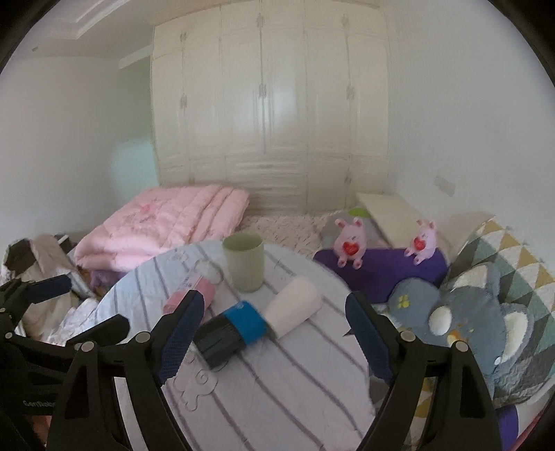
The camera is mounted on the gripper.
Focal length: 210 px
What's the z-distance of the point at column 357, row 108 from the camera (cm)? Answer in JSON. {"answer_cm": 159.0}
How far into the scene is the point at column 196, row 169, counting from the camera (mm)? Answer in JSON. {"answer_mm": 2031}
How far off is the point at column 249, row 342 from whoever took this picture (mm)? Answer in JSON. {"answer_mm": 289}
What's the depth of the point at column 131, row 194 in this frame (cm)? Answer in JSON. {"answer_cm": 268.6}
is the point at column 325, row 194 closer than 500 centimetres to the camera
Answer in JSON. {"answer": true}
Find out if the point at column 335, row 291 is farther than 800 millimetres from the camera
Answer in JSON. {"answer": false}
